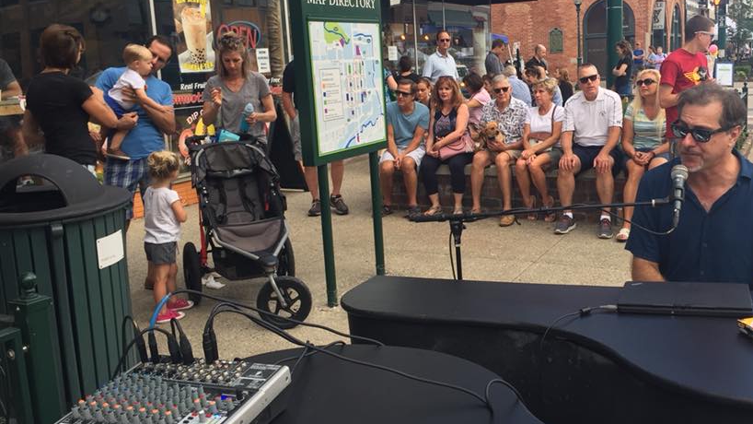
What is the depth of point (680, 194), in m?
2.803
